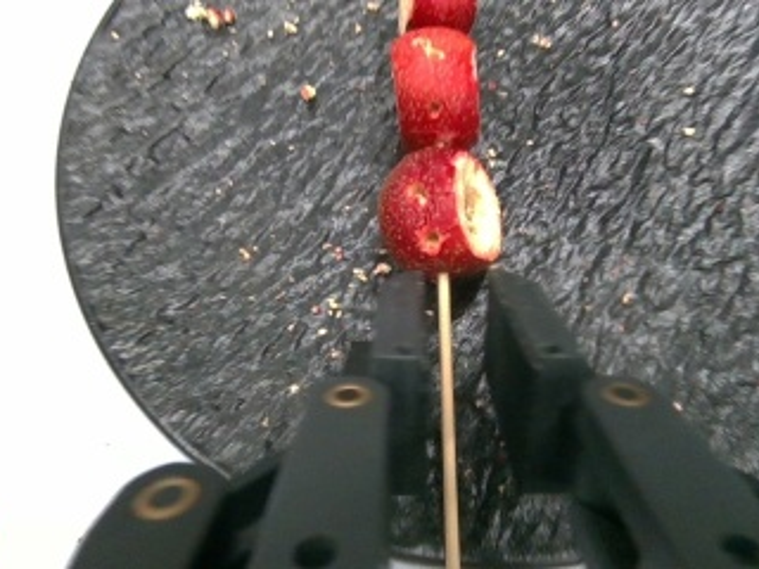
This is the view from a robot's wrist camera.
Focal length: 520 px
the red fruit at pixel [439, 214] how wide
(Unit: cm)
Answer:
2.3 cm
